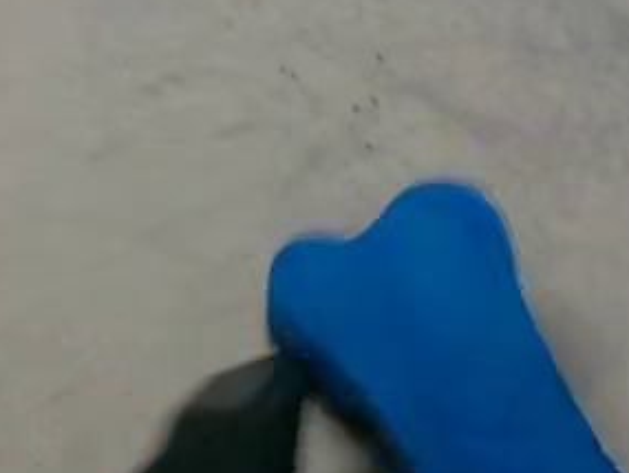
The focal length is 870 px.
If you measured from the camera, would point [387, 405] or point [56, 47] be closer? point [387, 405]
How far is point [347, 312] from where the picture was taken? 11.1 centimetres
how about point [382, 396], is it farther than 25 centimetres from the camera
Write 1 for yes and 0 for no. 0
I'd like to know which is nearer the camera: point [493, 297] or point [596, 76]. point [493, 297]
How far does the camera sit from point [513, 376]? 10.5 centimetres
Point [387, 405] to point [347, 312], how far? 1.3 centimetres
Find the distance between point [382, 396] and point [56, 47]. 9.6 centimetres
